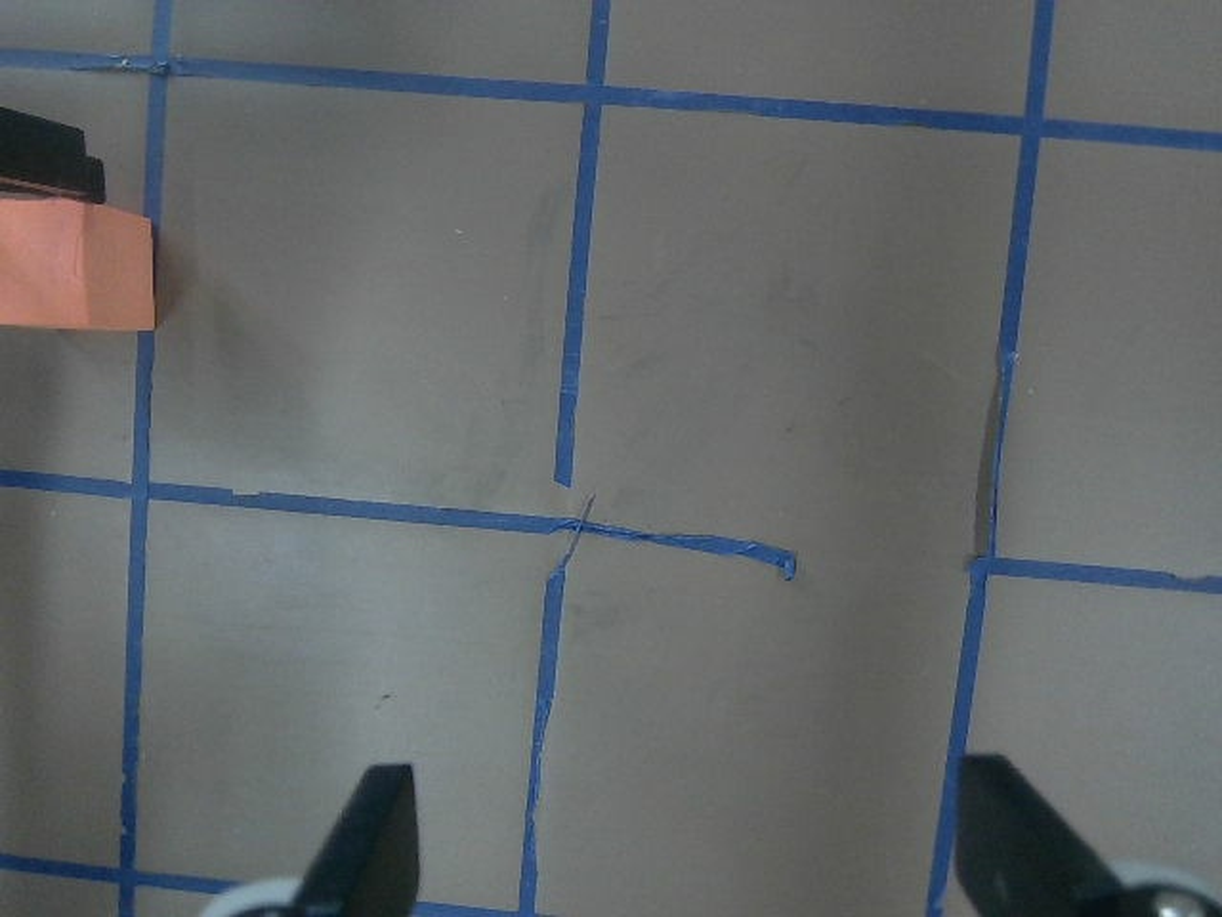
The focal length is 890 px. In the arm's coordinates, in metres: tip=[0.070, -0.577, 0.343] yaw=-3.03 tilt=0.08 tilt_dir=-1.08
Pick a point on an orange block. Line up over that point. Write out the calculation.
Orange block: pixel (73, 258)
Going straight down, the gripper lands at: (661, 548)
Offset right in the image ≈ -0.288 m
Offset up in the image ≈ 0.158 m
Image right, in the arm's axes = (cos(yaw), sin(yaw)) = (cos(-3.03), sin(-3.03)) = (-0.994, -0.111)
Image up, in the arm's axes = (-sin(yaw), cos(yaw)) = (0.111, -0.994)
Move = offset right × image right + offset up × image up = -0.288 × (-0.994, -0.111) + 0.158 × (0.111, -0.994) = (0.304, -0.125) m
Target = tip + move = (0.070, -0.577) + (0.304, -0.125) = (0.374, -0.702) m
Distance to move = √(0.304² + (-0.125)²) = 0.329 m
Lined up already (within 0.02 m)? 0.329 ≥ 0.02, so no
